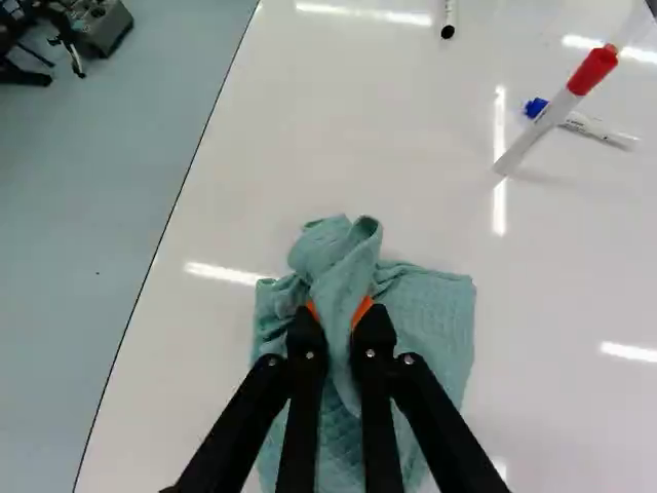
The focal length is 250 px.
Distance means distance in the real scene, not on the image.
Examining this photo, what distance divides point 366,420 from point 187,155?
1.41 meters

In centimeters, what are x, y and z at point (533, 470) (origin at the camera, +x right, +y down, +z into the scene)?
(14.5, 15.9, 17.5)

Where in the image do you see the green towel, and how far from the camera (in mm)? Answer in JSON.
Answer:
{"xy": [437, 319], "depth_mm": 198}

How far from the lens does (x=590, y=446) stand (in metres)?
0.18

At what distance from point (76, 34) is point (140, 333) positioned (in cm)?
208.3

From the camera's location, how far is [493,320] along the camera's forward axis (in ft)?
0.68

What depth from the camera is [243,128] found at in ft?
0.90

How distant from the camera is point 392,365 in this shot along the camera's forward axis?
12.5 centimetres

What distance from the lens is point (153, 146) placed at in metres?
1.19

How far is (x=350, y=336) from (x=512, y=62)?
399 mm

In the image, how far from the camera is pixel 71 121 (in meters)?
1.25

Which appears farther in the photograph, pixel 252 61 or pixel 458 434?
pixel 252 61

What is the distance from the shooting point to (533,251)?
226mm

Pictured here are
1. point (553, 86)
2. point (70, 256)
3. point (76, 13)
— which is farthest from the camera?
point (76, 13)

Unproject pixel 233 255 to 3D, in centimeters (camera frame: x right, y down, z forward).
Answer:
(-9.7, -0.1, 22.8)

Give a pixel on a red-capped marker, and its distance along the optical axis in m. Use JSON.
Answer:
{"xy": [558, 108], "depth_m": 0.179}

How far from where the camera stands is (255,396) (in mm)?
105

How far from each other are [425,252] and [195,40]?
197.7 centimetres

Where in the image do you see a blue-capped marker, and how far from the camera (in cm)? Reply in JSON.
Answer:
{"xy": [591, 129], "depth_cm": 26.0}

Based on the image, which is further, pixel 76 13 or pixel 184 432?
pixel 76 13
